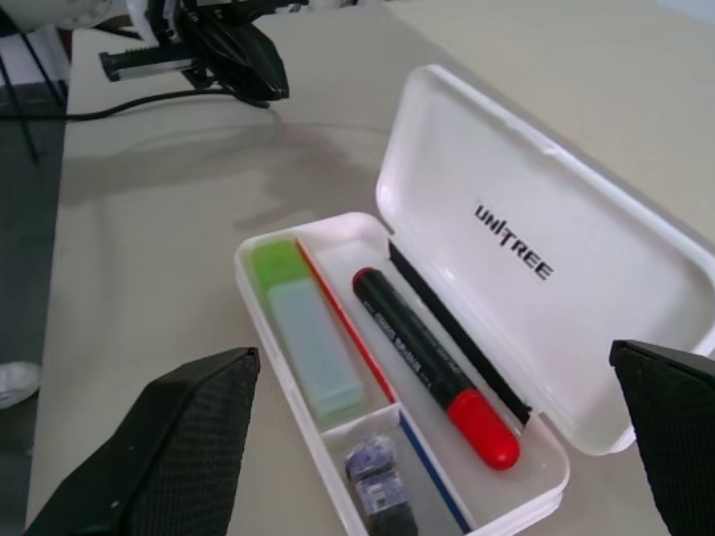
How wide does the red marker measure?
1.7 cm
